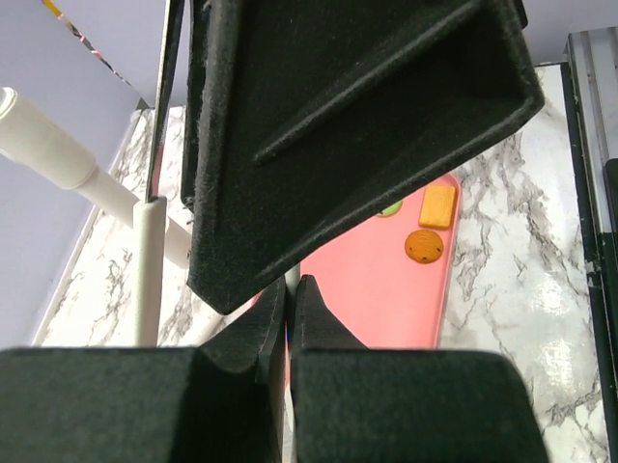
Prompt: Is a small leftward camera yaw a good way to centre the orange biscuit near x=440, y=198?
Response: no

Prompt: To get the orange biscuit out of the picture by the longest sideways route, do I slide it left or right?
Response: left

